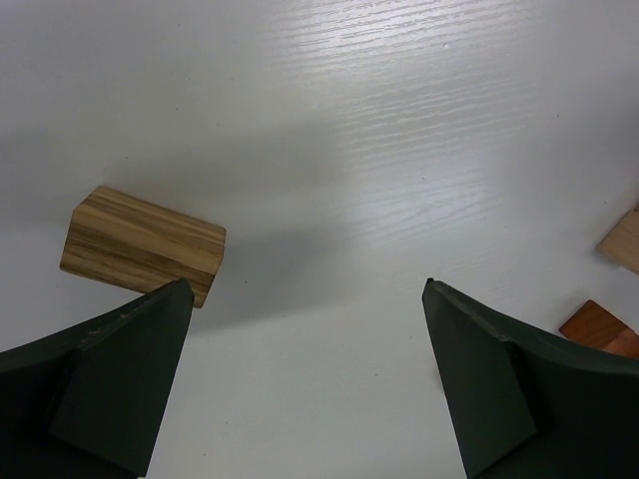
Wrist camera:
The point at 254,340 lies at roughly 225 mm from the camera.
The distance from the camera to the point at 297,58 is 164 mm.
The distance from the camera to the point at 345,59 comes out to 168 mm.
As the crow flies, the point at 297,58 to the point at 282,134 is 32 mm.
